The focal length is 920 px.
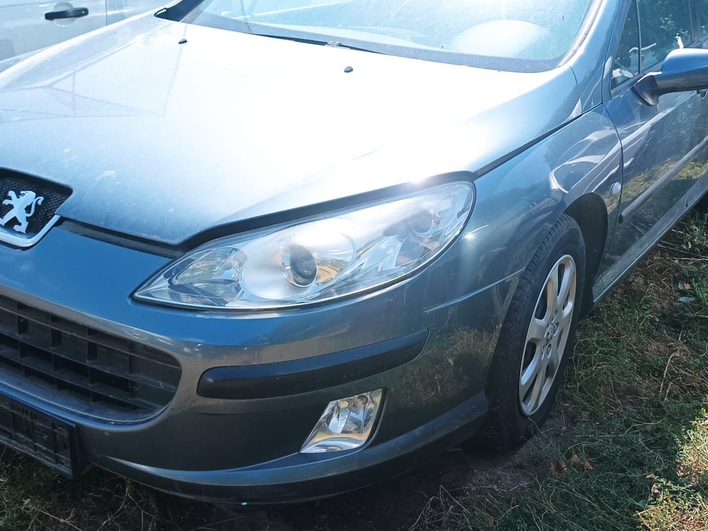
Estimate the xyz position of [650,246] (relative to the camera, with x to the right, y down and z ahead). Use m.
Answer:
(1.21, -0.08, 3.72)

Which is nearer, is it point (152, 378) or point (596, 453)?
point (152, 378)

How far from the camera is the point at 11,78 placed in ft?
9.34

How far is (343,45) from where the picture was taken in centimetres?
298

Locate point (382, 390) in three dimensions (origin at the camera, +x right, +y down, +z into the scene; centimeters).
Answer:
(7, 29, 218)

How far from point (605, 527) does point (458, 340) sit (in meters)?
0.77

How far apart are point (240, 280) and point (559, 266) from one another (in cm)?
115

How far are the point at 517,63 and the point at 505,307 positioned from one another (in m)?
0.83

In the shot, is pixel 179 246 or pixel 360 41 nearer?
pixel 179 246

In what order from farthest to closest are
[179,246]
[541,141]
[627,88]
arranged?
1. [627,88]
2. [541,141]
3. [179,246]

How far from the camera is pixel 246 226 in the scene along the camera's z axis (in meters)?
2.08

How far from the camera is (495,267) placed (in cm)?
236

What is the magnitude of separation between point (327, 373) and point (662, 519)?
47.6 inches

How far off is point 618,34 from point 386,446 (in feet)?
5.48

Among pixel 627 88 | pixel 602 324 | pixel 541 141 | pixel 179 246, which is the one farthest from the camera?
pixel 602 324

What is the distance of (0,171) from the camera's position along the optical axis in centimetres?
231

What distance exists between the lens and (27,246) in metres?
2.14

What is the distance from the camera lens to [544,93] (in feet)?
8.78

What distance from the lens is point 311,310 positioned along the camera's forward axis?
206 centimetres

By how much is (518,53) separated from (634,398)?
132 centimetres

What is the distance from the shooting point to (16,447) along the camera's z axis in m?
2.27

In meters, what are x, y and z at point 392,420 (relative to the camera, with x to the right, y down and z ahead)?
(0.09, 0.37, 2.23)

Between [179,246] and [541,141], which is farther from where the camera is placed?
[541,141]
